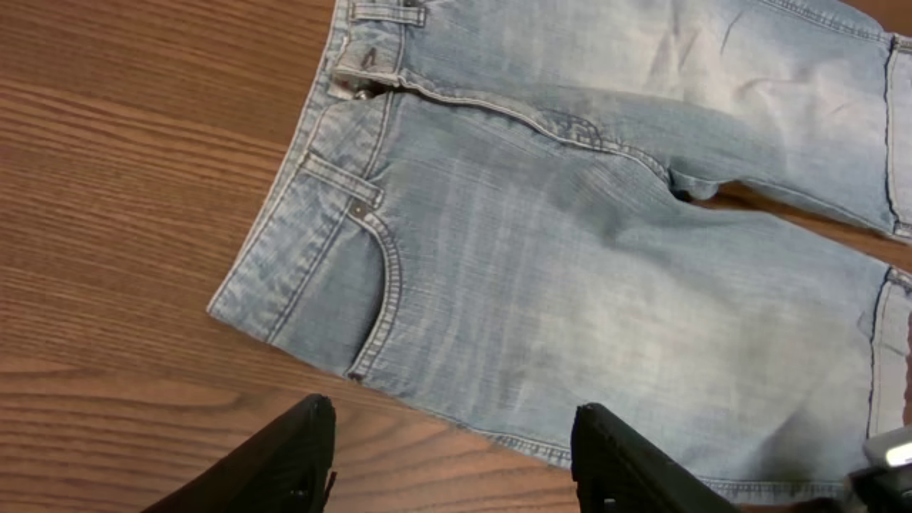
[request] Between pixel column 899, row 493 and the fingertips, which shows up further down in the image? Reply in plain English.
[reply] In the image, pixel column 899, row 493 appears further down.
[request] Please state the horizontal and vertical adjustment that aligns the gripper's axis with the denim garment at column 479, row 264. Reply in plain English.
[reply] The in-plane displacement from the gripper axis to the denim garment at column 479, row 264 amounts to 1.6 cm to the right and 7.5 cm down.
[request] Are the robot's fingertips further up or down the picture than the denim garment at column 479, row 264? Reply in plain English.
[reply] In the picture, the robot's fingertips appear further down.
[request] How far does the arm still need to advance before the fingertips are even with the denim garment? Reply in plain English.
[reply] The remaining forward travel before the fingers are even with the denim garment is 21.9 cm.
